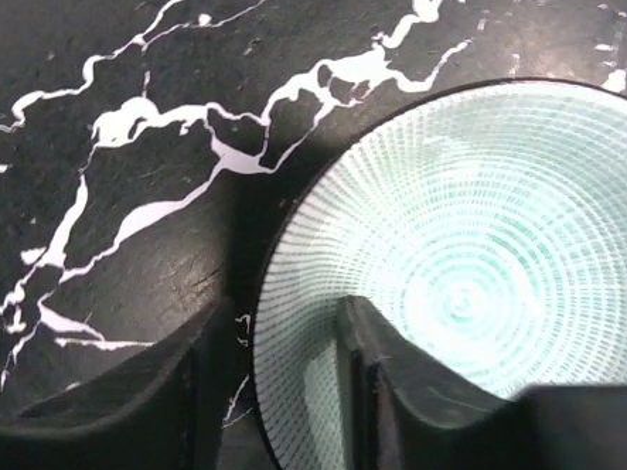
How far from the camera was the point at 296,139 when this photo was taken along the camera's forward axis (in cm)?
16.6

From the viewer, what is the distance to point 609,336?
0.142 metres

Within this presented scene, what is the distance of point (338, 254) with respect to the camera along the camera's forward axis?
0.440 feet

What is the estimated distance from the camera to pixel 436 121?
0.373ft

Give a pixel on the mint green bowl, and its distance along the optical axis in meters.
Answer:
(527, 309), 0.155 meters

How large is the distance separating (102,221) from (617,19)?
0.542 feet

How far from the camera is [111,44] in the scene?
16.2 cm

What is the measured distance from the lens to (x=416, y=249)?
152mm

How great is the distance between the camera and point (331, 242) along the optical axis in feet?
0.420

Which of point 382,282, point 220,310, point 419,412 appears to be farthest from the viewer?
point 382,282

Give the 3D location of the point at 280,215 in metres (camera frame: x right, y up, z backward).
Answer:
(-0.010, 0.006, -0.169)

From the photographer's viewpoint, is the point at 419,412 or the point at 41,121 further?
the point at 41,121

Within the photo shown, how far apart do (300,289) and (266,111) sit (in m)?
0.064

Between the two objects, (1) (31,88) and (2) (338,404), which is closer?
(2) (338,404)

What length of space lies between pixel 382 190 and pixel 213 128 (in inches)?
2.42

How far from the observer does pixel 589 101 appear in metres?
0.108

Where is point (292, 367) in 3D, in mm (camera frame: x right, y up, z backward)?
(-5, -30, -126)

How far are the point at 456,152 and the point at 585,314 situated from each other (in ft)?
0.194
